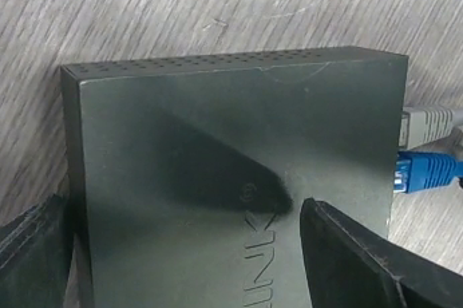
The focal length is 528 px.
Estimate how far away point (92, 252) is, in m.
0.13
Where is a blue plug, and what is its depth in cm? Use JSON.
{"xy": [426, 170], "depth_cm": 18.3}
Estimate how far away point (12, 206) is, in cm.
14.6
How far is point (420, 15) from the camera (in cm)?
18.6
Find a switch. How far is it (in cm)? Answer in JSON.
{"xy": [225, 181], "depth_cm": 14.1}
